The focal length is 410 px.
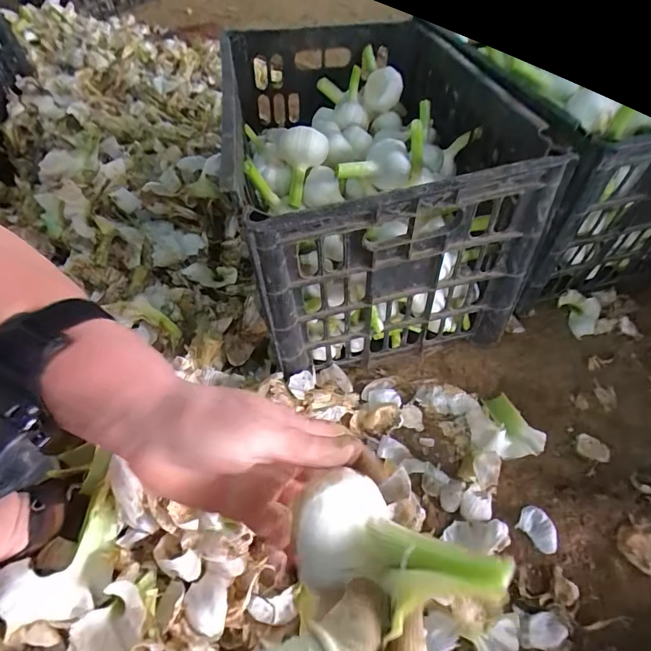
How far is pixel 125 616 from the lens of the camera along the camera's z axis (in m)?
0.342

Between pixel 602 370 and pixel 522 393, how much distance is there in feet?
0.408

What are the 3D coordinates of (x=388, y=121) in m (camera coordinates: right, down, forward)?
(0.081, -0.262, 0.527)

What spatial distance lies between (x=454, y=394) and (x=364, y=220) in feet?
0.930

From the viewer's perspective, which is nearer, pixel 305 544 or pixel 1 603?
pixel 305 544

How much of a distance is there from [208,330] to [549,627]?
0.472 metres

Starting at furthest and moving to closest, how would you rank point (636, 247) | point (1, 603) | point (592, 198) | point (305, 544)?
point (636, 247), point (592, 198), point (1, 603), point (305, 544)

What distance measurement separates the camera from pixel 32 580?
327 millimetres

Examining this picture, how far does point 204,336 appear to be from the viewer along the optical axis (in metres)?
0.513

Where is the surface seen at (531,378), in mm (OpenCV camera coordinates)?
(275, 70, 547)

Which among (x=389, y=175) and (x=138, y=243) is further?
(x=138, y=243)

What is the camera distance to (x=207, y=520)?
0.390 m

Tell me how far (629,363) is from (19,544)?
2.402ft

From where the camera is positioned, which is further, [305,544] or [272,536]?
[272,536]

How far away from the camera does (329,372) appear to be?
529 mm

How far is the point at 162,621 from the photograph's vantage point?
343 mm

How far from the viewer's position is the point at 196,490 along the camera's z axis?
9.10 inches

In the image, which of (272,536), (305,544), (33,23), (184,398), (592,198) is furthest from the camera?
(33,23)

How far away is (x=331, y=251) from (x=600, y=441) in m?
0.396

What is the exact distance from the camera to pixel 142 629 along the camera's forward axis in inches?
13.20

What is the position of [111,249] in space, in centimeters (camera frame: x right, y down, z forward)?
(-32.1, -11.4, 61.1)

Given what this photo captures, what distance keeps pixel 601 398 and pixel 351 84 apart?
597 millimetres

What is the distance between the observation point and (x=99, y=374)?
21.9cm
